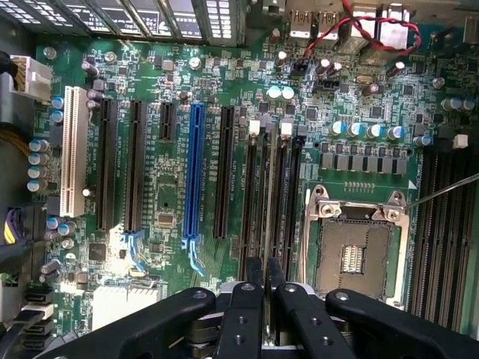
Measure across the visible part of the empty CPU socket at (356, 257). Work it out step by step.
True size ≈ 4.7 cm
Edges: (320, 254), (386, 261)
Size in the image = √((386 - 320)² + (261 - 254)²) = 66 px
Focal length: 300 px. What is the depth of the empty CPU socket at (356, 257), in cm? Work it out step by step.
Distance = focal length · true size / size in the image = 300 · 4.7 / 66 = 21.4 cm
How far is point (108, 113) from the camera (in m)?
0.192
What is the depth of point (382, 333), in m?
0.088
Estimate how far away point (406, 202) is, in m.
0.208
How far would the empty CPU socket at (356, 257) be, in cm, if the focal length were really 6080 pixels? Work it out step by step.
Distance = focal length · true size / size in the image = 6080 · 4.7 / 66 = 433.0 cm
